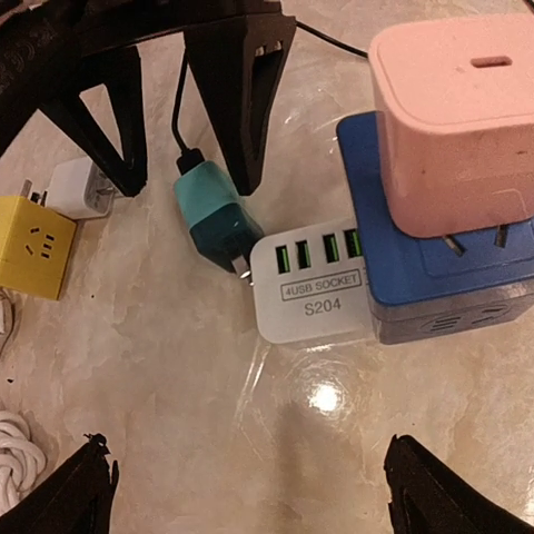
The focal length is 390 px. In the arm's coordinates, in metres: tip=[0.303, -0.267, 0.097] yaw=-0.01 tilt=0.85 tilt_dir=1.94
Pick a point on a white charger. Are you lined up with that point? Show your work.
White charger: pixel (79, 194)
Spot straight below the gripper: (320, 428)
Gap right in the image: about -0.140 m
Gap up in the image: about 0.142 m
Image right, in the arm's axes = (cos(yaw), sin(yaw)) = (cos(-0.01), sin(-0.01)) = (1.000, -0.010)
Image up, in the arm's axes = (-sin(yaw), cos(yaw)) = (0.010, 1.000)
Move = gap right * image right + gap up * image up = -0.140 * (1.000, -0.010) + 0.142 * (0.010, 1.000) = (-0.139, 0.143) m
Goal = tip + move = (0.303, -0.267) + (-0.139, 0.143) = (0.164, -0.124) m
Length of the move = sqrt((-0.139)^2 + 0.143^2) = 0.199 m
Lined up (within 0.02 m)? 0.199 >= 0.02, so no
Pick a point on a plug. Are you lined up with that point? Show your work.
Plug: pixel (225, 234)
Spot straight below the gripper: (320, 428)
Gap right in the image: about -0.029 m
Gap up in the image: about 0.088 m
Image right, in the arm's axes = (cos(yaw), sin(yaw)) = (cos(-0.01), sin(-0.01)) = (1.000, -0.010)
Image up, in the arm's axes = (-sin(yaw), cos(yaw)) = (0.010, 1.000)
Move = gap right * image right + gap up * image up = -0.029 * (1.000, -0.010) + 0.088 * (0.010, 1.000) = (-0.028, 0.088) m
Goal = tip + move = (0.303, -0.267) + (-0.028, 0.088) = (0.275, -0.179) m
Length of the move = sqrt((-0.028)^2 + 0.088^2) = 0.092 m
Lined up (within 0.02 m)? 0.092 >= 0.02, so no
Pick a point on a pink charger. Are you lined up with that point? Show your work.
Pink charger: pixel (487, 99)
Spot straight below the gripper: (320, 428)
Gap right in the image: about 0.061 m
Gap up in the image: about 0.059 m
Image right, in the arm's axes = (cos(yaw), sin(yaw)) = (cos(-0.01), sin(-0.01)) = (1.000, -0.010)
Image up, in the arm's axes = (-sin(yaw), cos(yaw)) = (0.010, 1.000)
Move = gap right * image right + gap up * image up = 0.061 * (1.000, -0.010) + 0.059 * (0.010, 1.000) = (0.062, 0.058) m
Goal = tip + move = (0.303, -0.267) + (0.062, 0.058) = (0.365, -0.209) m
Length of the move = sqrt(0.062^2 + 0.058^2) = 0.085 m
Lined up (within 0.02 m)? 0.085 >= 0.02, so no
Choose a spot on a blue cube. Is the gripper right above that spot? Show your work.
Blue cube: pixel (433, 288)
Spot straight below the gripper: (320, 428)
Gap right in the image: about 0.050 m
Gap up in the image: about 0.039 m
Image right, in the arm's axes = (cos(yaw), sin(yaw)) = (cos(-0.01), sin(-0.01)) = (1.000, -0.010)
Image up, in the arm's axes = (-sin(yaw), cos(yaw)) = (0.010, 1.000)
Move = gap right * image right + gap up * image up = 0.050 * (1.000, -0.010) + 0.039 * (0.010, 1.000) = (0.050, 0.038) m
Goal = tip + move = (0.303, -0.267) + (0.050, 0.038) = (0.353, -0.229) m
Length of the move = sqrt(0.050^2 + 0.038^2) = 0.063 m
Lined up (within 0.02 m)? 0.063 >= 0.02, so no
